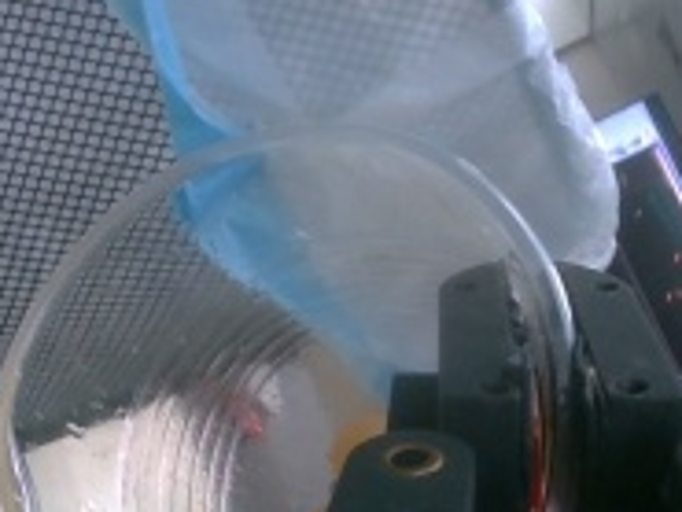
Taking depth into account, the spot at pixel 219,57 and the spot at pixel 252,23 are 10 mm apart.
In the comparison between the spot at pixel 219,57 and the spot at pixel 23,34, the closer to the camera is the spot at pixel 219,57.
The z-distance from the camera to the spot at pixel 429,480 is 67 mm.
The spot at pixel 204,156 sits 161 mm from the camera.
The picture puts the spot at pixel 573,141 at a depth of 182 mm.
